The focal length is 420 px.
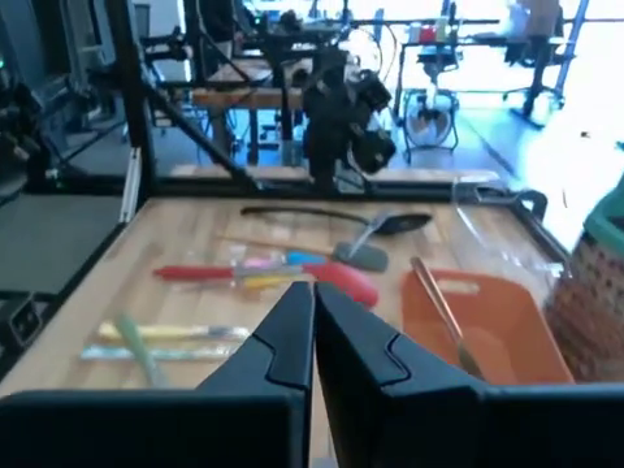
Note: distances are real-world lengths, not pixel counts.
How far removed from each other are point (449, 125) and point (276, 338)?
12.763 feet

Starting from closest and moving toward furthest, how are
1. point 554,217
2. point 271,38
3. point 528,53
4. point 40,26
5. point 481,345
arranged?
point 481,345
point 554,217
point 271,38
point 40,26
point 528,53

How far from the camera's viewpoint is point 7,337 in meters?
0.461

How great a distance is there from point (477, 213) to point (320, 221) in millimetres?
302

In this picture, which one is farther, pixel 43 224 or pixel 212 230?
pixel 43 224

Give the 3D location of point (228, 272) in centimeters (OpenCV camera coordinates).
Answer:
(-12.4, 5.6, 61.4)

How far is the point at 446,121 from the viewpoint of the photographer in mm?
3646

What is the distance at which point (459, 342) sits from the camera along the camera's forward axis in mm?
462

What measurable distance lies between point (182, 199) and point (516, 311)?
2.077 ft

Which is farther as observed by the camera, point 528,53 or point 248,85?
point 528,53

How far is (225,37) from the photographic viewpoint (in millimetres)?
3113

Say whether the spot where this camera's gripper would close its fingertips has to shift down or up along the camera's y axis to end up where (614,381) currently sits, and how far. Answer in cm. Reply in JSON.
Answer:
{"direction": "down", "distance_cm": 11.3}

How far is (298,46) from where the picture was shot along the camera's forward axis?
192.9 cm

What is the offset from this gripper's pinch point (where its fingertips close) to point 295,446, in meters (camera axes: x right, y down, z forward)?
(-0.003, 0.000, -0.073)

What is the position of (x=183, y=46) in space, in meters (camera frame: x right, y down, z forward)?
(-0.551, -0.806, 1.774)

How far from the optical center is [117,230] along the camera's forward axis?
736 mm

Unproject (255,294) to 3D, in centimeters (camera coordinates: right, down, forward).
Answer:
(-8.1, 8.5, 59.6)

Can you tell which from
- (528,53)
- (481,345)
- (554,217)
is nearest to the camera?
(481,345)

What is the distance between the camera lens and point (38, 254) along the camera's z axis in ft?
7.308

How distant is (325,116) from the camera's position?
2.136 feet

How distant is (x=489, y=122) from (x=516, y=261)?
404.4 centimetres

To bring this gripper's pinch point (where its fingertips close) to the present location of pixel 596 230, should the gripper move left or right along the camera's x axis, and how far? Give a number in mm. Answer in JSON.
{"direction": "right", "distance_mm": 258}

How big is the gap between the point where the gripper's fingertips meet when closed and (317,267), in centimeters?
47.8

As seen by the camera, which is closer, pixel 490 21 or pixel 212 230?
pixel 212 230

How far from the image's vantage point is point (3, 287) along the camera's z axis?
1955 millimetres

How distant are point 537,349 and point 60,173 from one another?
929mm

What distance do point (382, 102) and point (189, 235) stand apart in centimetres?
39.1
